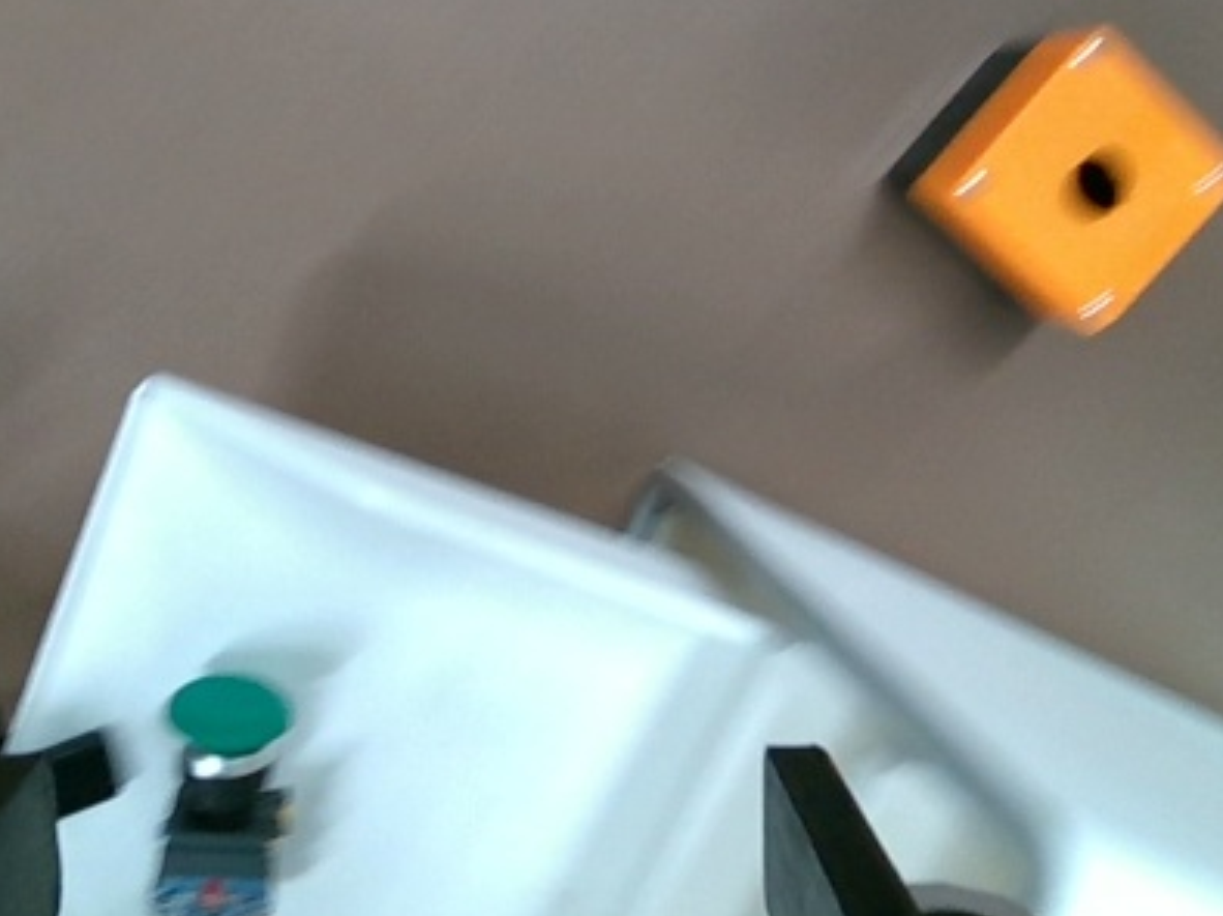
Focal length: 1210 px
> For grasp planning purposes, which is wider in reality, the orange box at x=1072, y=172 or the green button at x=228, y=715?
the orange box
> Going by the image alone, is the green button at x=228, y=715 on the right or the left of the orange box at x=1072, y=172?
left
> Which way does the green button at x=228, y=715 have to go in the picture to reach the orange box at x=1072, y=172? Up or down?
up
